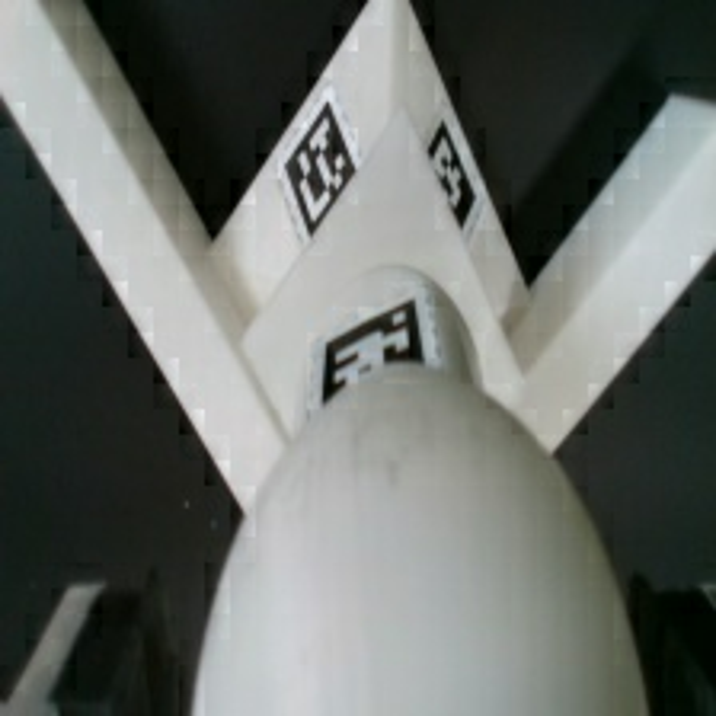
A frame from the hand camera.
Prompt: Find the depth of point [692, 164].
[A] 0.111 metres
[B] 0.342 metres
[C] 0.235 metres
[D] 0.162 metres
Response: D

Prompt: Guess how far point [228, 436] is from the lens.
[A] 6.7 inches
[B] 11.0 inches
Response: A

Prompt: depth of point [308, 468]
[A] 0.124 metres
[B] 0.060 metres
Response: B

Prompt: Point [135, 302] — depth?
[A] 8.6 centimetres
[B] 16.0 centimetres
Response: B

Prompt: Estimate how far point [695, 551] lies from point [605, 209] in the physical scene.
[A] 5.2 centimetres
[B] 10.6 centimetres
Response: B

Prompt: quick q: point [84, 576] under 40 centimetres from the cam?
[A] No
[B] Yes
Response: B

